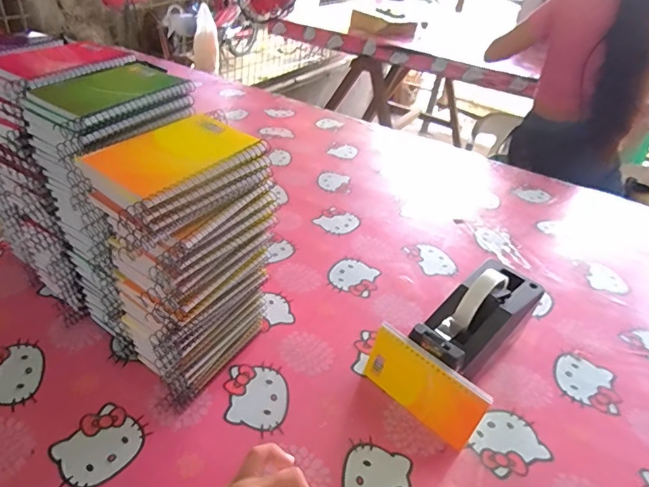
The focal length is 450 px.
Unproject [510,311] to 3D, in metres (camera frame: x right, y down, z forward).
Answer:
(0.210, 0.078, 0.538)

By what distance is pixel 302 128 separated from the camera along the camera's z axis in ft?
3.748

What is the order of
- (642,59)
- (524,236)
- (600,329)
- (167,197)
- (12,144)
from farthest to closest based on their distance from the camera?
(642,59)
(524,236)
(600,329)
(12,144)
(167,197)

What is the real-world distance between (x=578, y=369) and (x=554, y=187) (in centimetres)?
56.1

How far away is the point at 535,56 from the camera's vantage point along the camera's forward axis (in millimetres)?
2163

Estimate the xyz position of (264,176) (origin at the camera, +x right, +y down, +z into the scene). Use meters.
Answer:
(-0.056, -0.061, 0.409)

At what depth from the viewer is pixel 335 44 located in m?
2.119

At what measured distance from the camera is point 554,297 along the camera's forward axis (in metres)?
0.717

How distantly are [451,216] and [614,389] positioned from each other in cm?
39.0

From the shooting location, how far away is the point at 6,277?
1.883ft

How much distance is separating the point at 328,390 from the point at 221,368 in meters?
0.127

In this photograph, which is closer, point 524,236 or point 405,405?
point 405,405

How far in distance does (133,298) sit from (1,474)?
19.9 centimetres

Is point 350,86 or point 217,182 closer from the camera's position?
point 217,182

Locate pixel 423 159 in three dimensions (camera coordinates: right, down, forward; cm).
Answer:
(22.7, -19.7, 108.7)

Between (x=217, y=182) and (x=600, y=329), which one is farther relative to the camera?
(x=600, y=329)

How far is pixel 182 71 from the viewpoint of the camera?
1330mm

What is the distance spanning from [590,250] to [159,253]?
2.590 ft

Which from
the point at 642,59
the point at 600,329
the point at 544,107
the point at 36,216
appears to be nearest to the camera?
the point at 36,216

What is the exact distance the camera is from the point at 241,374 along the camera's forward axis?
1.694 ft

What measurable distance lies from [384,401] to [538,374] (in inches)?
8.19

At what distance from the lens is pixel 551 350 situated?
0.624 meters

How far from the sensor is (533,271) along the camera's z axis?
76.8cm
